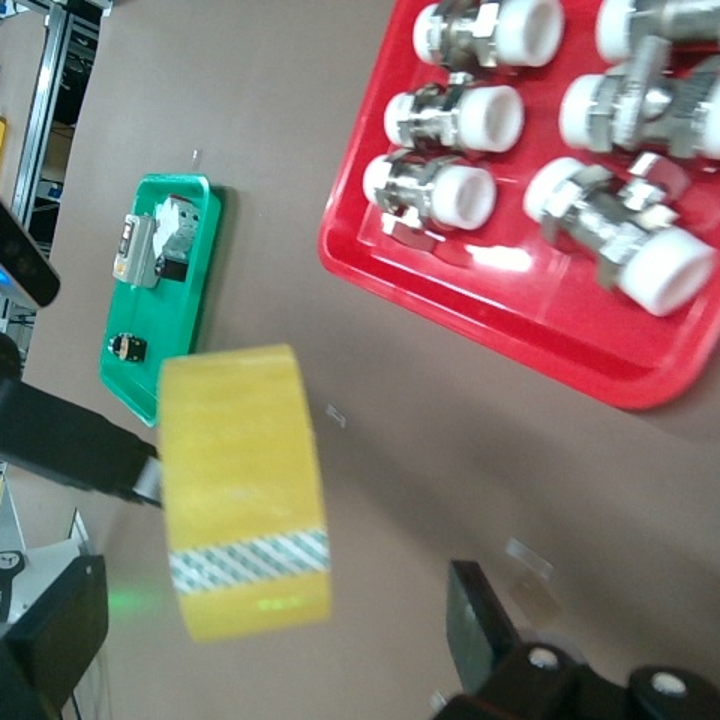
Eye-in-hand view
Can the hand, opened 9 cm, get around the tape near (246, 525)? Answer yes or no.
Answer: yes
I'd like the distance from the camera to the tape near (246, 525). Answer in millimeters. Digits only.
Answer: 186
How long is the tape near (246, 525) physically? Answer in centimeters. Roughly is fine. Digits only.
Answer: 10
